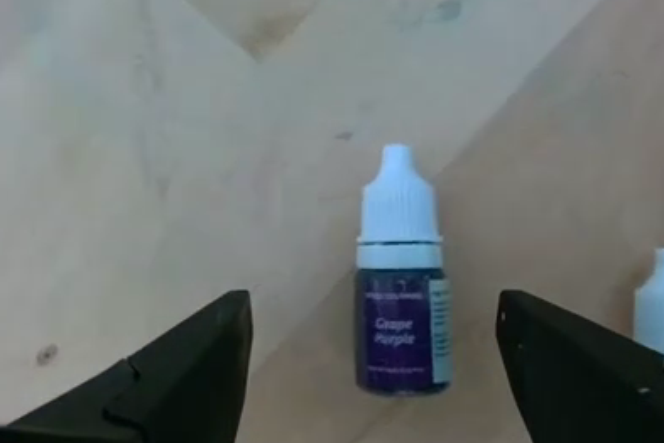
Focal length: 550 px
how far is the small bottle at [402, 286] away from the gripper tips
0.01 meters
